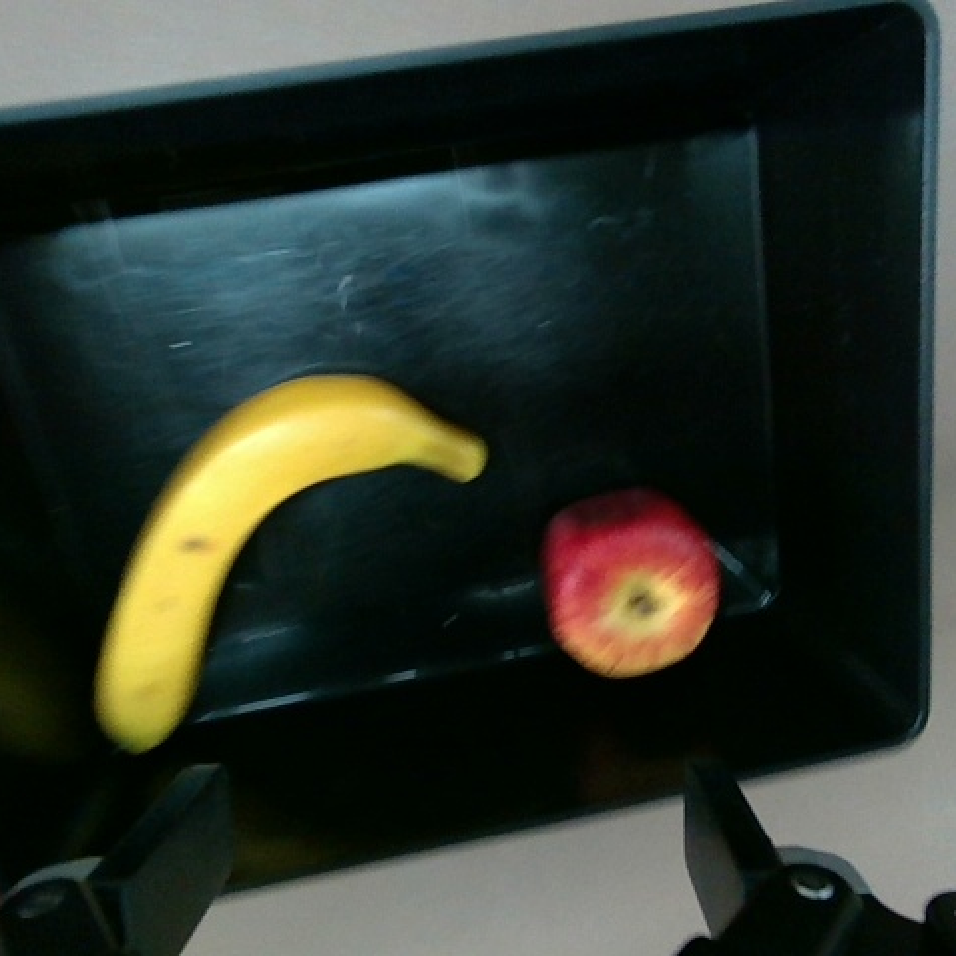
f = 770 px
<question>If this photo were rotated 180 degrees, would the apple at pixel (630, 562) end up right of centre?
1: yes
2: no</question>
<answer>2</answer>
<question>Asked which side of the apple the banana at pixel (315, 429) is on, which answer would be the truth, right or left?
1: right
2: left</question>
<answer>2</answer>
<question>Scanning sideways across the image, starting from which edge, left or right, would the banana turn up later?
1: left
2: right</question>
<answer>2</answer>
